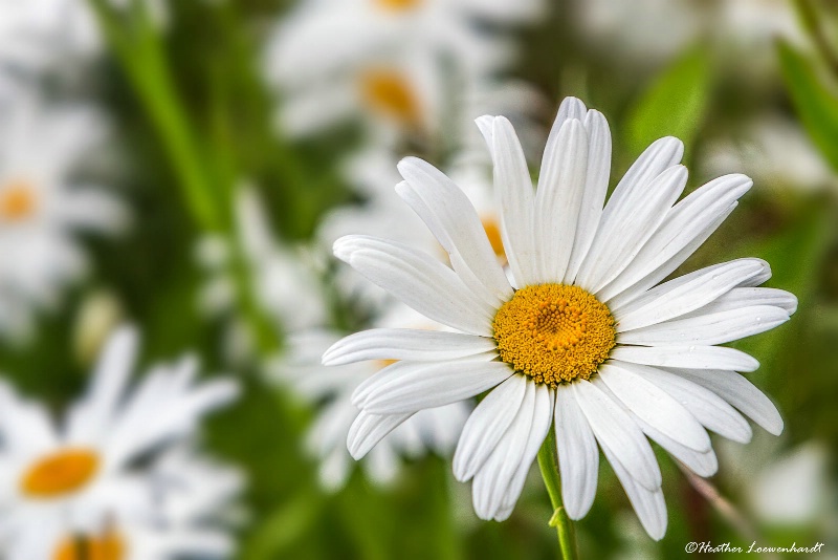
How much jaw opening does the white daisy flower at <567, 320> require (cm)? 6.9 centimetres
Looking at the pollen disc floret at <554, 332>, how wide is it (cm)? 1.9 centimetres
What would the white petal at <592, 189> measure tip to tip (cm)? 2.7 centimetres
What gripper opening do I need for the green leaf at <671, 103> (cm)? 1.3 centimetres
